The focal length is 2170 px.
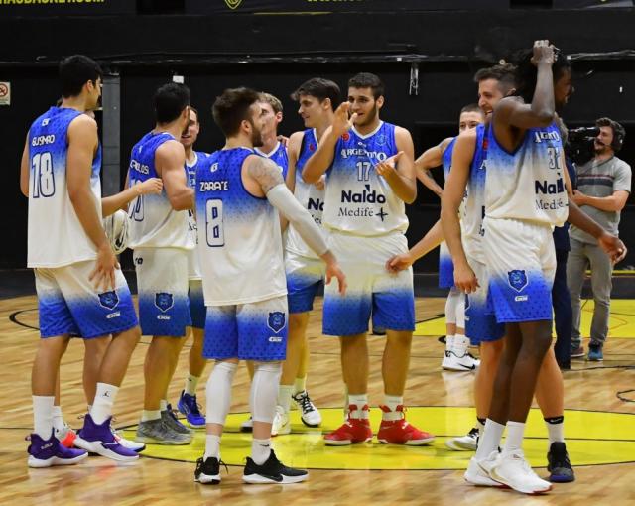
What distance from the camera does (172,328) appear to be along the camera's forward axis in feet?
38.2

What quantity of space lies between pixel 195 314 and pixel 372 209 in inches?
57.0

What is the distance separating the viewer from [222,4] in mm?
29172

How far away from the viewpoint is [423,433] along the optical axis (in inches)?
453

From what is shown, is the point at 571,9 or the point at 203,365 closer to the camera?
the point at 203,365

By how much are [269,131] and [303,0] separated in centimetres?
1692

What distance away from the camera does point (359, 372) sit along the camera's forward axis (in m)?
11.4

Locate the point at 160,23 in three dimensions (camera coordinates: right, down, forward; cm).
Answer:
(-217, -316, 2991)

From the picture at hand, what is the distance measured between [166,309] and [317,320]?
10.1 meters

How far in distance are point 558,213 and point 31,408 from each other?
487 centimetres

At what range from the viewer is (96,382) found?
10970 millimetres

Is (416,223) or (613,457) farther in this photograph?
(416,223)

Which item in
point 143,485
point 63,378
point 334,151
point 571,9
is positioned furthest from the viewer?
point 571,9

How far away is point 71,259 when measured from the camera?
1043 centimetres

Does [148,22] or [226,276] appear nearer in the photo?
[226,276]

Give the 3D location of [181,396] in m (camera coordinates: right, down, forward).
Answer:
(-0.81, 0.85, 12.88)

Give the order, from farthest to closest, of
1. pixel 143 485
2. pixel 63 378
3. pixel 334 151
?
1. pixel 63 378
2. pixel 334 151
3. pixel 143 485

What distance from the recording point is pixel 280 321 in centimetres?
998

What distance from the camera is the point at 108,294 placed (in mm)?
10602

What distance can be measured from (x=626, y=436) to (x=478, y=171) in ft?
7.43

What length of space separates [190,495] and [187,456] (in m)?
1.50

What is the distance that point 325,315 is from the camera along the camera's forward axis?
1154 centimetres

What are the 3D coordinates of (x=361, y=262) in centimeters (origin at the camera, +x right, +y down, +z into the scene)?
(23, 5, 1148)
